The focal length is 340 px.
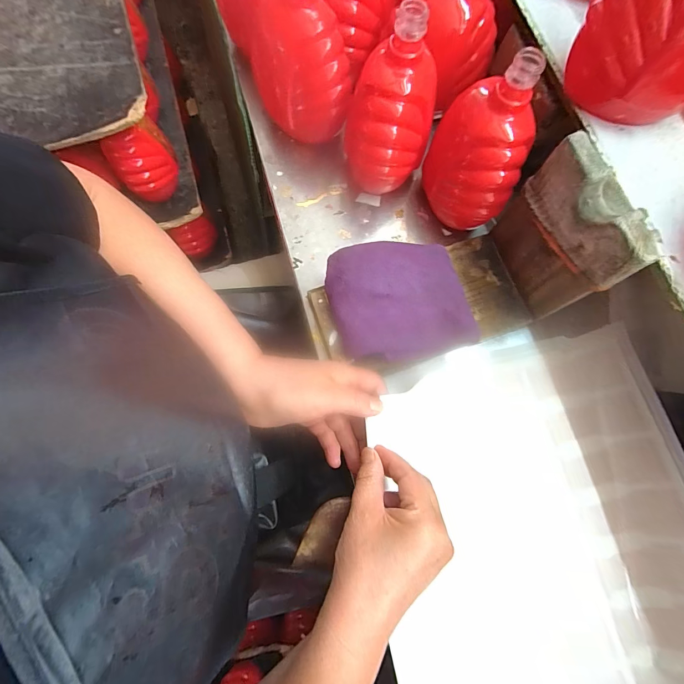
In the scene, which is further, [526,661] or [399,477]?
[526,661]

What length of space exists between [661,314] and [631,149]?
0.171m

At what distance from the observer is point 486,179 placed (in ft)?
1.103

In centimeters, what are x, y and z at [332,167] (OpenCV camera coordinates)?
(-1.2, -22.5, 44.2)

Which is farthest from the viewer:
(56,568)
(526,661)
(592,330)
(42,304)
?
(592,330)

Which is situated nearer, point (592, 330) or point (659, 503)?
point (659, 503)

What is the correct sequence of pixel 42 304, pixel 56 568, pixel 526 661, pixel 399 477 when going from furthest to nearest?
1. pixel 526 661
2. pixel 399 477
3. pixel 42 304
4. pixel 56 568

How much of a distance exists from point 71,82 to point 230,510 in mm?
575

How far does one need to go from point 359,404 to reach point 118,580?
18.3 centimetres

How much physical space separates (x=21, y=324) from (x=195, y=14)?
171.6 centimetres

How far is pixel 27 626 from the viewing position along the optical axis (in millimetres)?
136

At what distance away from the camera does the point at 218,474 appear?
0.223m

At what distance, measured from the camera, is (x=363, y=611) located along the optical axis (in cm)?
21.8

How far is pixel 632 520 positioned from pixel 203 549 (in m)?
0.392

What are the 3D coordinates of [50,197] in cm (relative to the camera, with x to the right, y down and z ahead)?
(-19.5, -9.7, 22.9)

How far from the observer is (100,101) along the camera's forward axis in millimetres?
440

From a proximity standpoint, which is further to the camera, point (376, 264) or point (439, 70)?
point (439, 70)

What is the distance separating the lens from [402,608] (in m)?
0.228

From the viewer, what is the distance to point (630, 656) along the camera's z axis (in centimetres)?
31.5

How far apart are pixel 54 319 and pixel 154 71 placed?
0.751 meters

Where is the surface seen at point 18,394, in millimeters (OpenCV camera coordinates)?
(-150, 25, 159)

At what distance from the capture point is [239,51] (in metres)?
0.472

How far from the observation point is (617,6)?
0.265m
